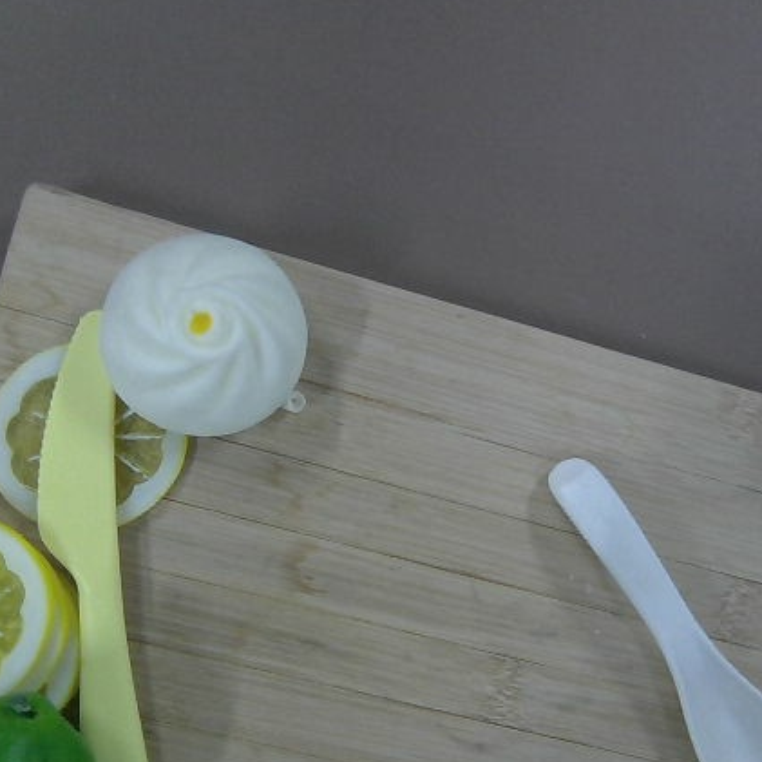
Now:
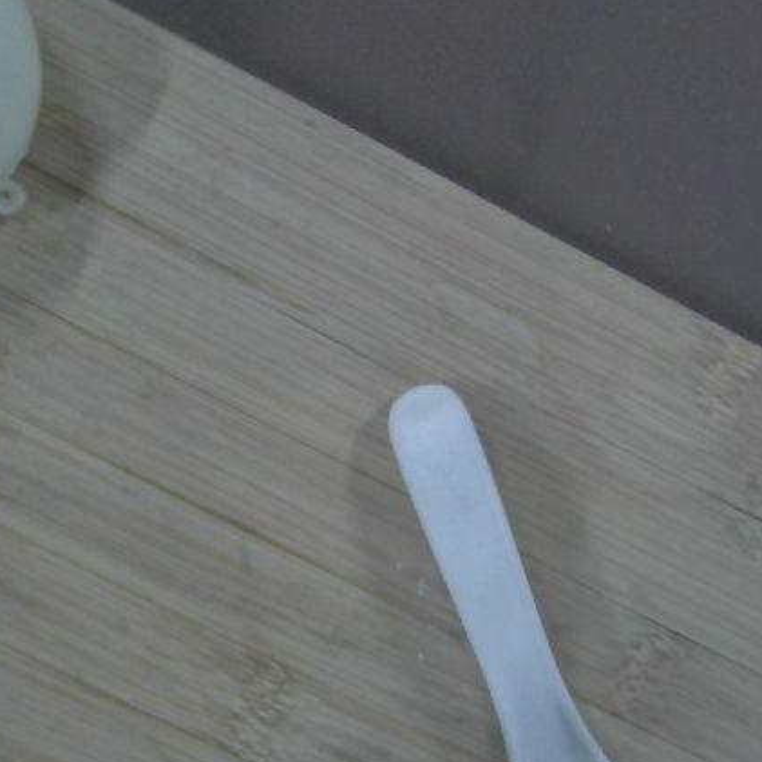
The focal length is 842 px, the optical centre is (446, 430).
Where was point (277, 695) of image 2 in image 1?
[514, 678]
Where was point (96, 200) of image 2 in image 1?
[339, 390]
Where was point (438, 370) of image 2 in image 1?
[569, 449]
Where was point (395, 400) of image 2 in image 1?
[549, 474]
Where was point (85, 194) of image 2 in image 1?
[332, 388]
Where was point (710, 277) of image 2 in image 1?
[713, 352]
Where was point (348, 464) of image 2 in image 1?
[526, 520]
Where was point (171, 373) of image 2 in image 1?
[406, 488]
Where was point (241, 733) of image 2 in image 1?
[496, 709]
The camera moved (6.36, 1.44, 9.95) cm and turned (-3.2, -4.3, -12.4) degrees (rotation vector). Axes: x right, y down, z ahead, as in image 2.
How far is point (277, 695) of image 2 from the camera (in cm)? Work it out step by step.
Match in image 1: (514, 678)
Lens distortion: small
Without the rotation = (514, 678) rotated by (3.2, 4.3, 12.4) degrees = (527, 645)
Disparity in x = 527 - 277 = 250 px
Pixels from centre = 527 - 446 = 81 px
Depth = (focal length * move right - pixels from centre * move ahead) / disparity = (842 * 6.36 - 81 * 9.95) / 250 = (5355.12 - 805.95) / 250 = 4549.17 / 250 = 18.2 cm
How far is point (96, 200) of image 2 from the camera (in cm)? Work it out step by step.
Match in image 1: (339, 390)
Lens distortion: small
Without the rotation = (339, 390) rotated by (3.2, 4.3, 12.4) degrees = (418, 328)
Disparity in x = 418 - 96 = 322 px
Pixels from centre = 418 - 446 = -28 px
Depth = (focal length * move right - pixels from centre * move ahead) / disparity = (842 * 6.36 - (-28) * 9.95) / 322 = (5355.12 - (-278.6)) / 322 = 5633.72 / 322 = 17.5 cm
